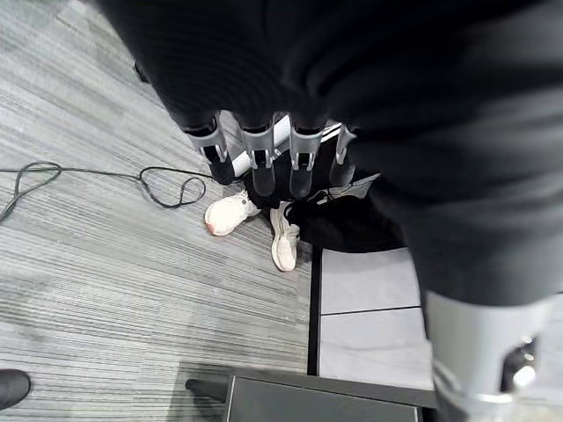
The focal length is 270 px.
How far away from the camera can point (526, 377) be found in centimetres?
7.9

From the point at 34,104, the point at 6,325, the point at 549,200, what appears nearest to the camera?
the point at 549,200

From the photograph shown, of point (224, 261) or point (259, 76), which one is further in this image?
point (224, 261)

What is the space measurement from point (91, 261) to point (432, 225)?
65.8 cm

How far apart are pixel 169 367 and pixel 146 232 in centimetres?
30.9

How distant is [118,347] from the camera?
54.7 centimetres

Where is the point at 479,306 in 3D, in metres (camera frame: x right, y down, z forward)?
(0.047, 0.019, 0.066)

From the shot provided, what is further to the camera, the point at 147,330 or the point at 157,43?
the point at 147,330

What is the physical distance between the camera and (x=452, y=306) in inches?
2.79

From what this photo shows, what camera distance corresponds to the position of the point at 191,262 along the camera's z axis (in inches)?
27.49

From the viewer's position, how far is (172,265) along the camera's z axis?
2.177 ft

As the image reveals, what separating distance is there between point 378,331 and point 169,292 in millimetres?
558

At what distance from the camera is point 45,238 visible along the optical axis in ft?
1.689

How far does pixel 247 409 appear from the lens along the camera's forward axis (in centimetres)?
43.0

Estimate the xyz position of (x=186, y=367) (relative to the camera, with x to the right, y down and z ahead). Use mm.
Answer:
(-231, 316, 625)

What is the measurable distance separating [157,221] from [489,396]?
2.288ft

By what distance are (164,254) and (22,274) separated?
9.77 inches

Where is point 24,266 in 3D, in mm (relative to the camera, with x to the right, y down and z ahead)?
(-470, 67, 483)

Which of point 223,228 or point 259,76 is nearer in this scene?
point 259,76

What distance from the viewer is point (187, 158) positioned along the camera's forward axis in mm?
774

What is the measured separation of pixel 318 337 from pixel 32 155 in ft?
2.777

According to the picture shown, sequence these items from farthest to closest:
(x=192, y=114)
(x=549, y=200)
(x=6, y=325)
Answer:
(x=6, y=325)
(x=192, y=114)
(x=549, y=200)

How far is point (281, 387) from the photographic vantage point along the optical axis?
0.401 m
